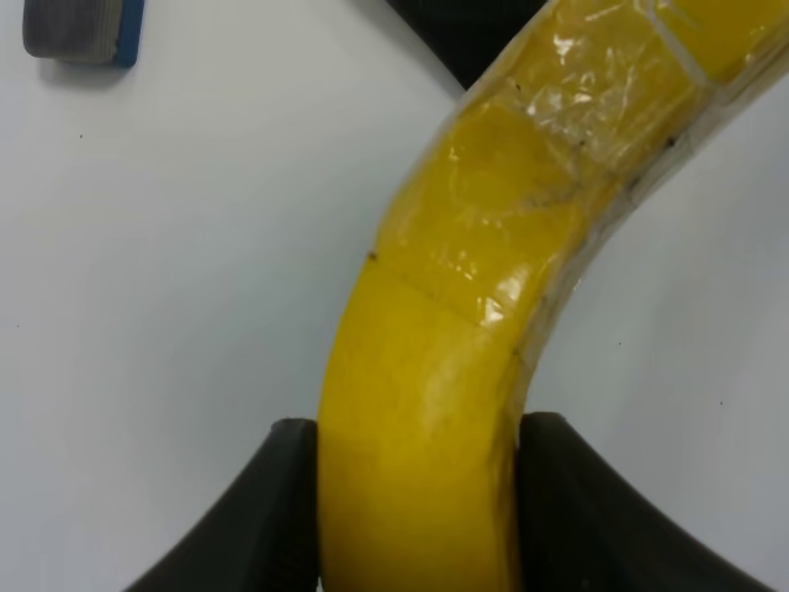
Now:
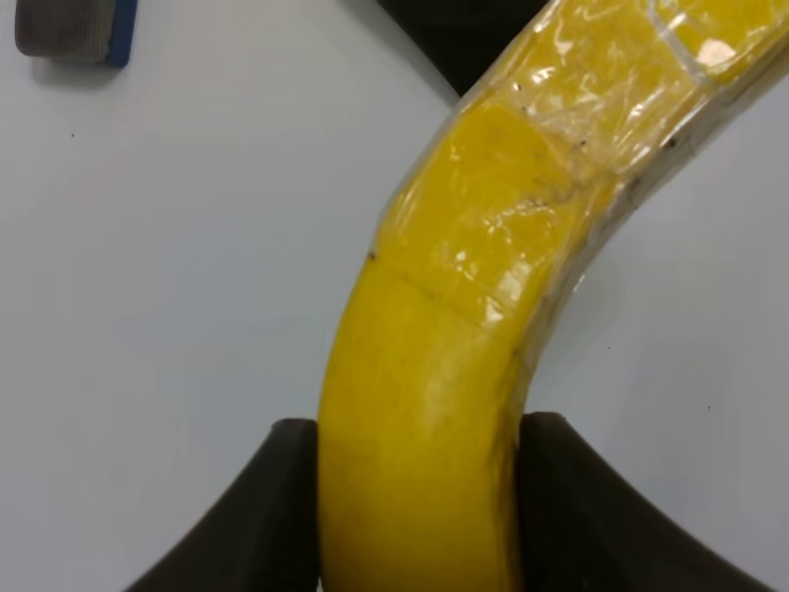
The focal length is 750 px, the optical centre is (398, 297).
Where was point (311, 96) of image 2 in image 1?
[317, 93]
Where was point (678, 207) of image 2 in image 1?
[687, 199]
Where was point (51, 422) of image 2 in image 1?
[61, 421]
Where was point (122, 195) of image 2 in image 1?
[130, 194]
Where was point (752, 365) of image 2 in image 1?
[763, 357]
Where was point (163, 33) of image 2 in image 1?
[169, 33]
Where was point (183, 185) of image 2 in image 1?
[190, 184]
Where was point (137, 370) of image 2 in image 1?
[147, 369]
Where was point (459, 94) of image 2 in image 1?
[465, 88]
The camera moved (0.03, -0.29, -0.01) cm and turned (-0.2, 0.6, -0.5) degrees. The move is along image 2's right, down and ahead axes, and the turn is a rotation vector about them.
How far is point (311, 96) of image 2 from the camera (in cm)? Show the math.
In image 1: (317, 93)
Lens distortion: small
With the camera's turn undone = (317, 93) rotated by (0.2, -0.6, 0.5) degrees = (311, 89)
Shift in y = 89 - 96 = -7 px, too small to triangulate
Depth ≈ 34.5 cm
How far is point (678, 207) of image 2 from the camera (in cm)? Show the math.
In image 1: (687, 199)
Lens distortion: small
With the camera's turn undone = (687, 199) rotated by (0.2, -0.6, 0.5) degrees = (679, 199)
Shift in y = 199 - 207 = -8 px, too small to triangulate
Depth ≈ 29.2 cm
